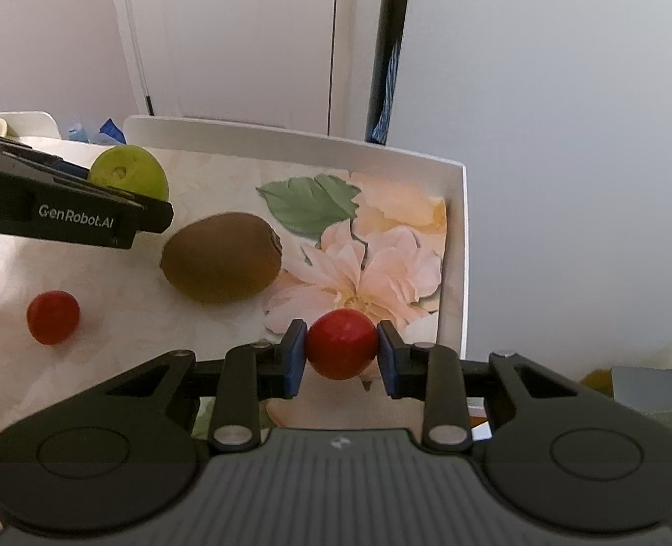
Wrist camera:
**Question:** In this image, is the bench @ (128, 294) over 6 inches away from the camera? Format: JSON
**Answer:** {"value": true}

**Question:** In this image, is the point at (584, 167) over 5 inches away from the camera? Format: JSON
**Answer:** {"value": true}

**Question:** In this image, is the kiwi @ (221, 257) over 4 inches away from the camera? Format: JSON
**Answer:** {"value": true}

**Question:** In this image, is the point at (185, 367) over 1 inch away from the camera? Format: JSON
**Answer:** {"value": true}

